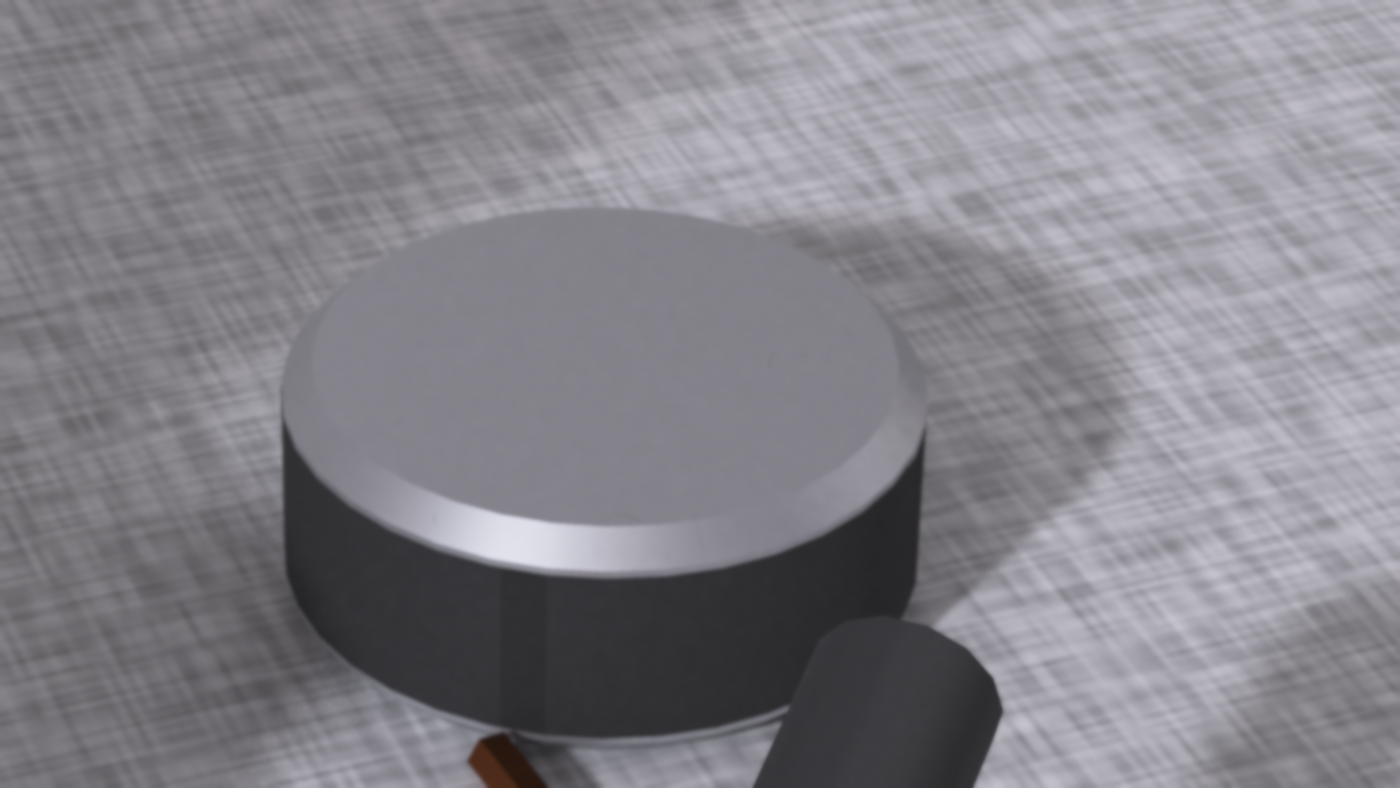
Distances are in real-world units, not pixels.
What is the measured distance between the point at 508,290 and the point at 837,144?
11.7cm

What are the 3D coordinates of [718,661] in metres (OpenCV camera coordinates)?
(0.002, 0.034, 0.626)

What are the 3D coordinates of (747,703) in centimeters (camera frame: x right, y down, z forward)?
(0.6, 4.0, 63.2)

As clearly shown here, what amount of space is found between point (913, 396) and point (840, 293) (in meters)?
0.023

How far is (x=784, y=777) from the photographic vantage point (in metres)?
0.518

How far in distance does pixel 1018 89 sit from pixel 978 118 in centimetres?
1.2

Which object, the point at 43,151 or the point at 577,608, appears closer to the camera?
the point at 577,608

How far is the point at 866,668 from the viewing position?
0.527m

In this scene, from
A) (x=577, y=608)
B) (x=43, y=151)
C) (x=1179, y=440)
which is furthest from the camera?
(x=43, y=151)

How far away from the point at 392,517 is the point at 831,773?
121 millimetres

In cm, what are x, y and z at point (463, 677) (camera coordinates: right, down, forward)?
(-3.0, 3.6, 62.8)

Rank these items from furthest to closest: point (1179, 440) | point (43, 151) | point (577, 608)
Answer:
point (43, 151), point (1179, 440), point (577, 608)

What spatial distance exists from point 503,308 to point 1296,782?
12.2 cm

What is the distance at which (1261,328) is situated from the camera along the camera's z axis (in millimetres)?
724

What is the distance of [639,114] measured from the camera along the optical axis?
77.1 centimetres

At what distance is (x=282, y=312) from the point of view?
720mm

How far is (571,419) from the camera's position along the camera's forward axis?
636 mm

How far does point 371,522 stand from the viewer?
625 millimetres

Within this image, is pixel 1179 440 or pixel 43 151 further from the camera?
pixel 43 151

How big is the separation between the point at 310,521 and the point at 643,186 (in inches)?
5.18

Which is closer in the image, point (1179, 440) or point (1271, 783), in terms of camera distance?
point (1271, 783)

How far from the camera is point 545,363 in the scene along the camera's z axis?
647 millimetres

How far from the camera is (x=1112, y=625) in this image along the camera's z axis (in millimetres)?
661
